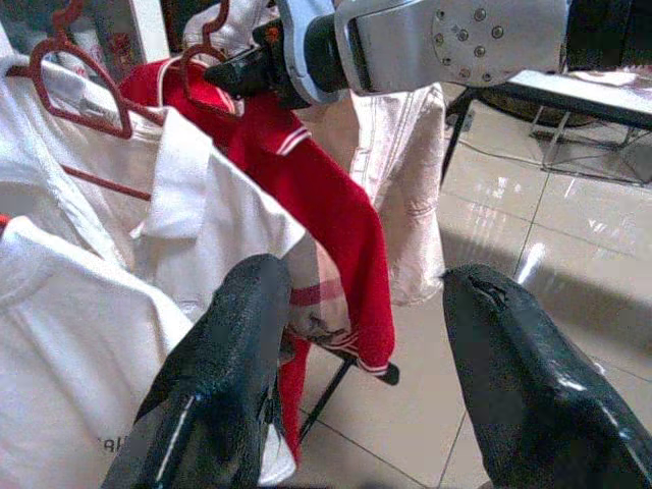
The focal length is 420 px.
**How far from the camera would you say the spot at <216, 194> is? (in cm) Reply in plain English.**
In this image, the depth of the spot at <216, 194> is roughly 29.1 cm.

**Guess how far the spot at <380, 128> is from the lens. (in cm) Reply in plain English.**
The spot at <380, 128> has a depth from the camera of 51.2 cm.

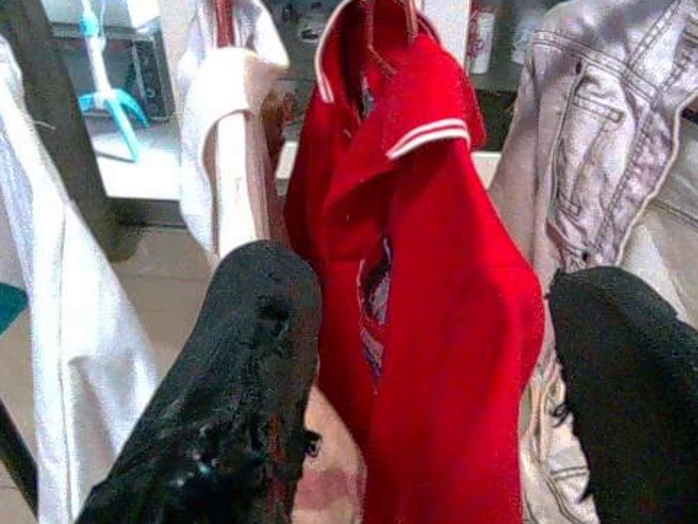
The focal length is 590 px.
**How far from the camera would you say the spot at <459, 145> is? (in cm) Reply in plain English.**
In this image, the depth of the spot at <459, 145> is roughly 23.5 cm.

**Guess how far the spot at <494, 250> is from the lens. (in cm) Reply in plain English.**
The spot at <494, 250> has a depth from the camera of 22.1 cm.

